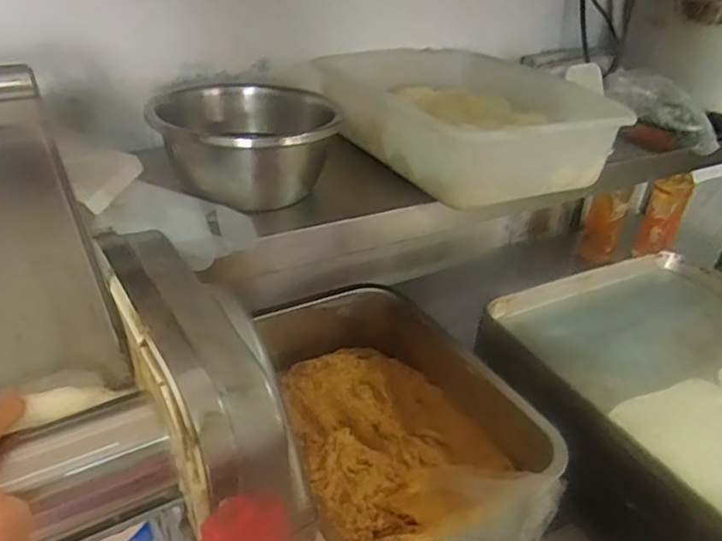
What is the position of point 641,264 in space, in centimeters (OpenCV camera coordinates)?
(43.2, -0.9, 94.0)

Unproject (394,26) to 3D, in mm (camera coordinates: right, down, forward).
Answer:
(49, -360, 912)

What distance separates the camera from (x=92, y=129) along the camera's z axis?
73.2 centimetres

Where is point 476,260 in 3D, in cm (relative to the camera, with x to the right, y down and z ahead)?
(23.1, -2.0, 122.8)

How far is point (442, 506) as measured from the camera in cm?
51.9

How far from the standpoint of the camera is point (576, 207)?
1259 millimetres

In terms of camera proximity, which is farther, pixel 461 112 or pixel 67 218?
pixel 461 112

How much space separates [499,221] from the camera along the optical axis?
1230 mm

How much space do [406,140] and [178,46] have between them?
30.5 cm

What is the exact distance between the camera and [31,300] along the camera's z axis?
15.98 inches

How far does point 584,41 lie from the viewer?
994 mm

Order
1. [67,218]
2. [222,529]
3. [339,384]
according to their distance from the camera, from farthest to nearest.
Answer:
1. [339,384]
2. [67,218]
3. [222,529]

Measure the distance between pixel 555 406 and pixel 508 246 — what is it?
2.101 ft

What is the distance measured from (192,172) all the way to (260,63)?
246 millimetres

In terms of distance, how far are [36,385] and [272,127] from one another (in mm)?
396

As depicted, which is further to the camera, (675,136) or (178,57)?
(675,136)

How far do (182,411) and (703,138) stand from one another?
0.827 meters

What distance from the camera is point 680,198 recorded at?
1.115m

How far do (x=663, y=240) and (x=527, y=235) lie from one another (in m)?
0.258

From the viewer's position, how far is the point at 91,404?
359mm

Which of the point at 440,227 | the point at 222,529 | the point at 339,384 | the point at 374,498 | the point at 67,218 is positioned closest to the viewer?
the point at 222,529

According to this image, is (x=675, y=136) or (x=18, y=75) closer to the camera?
(x=18, y=75)

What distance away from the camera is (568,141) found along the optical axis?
0.640 m
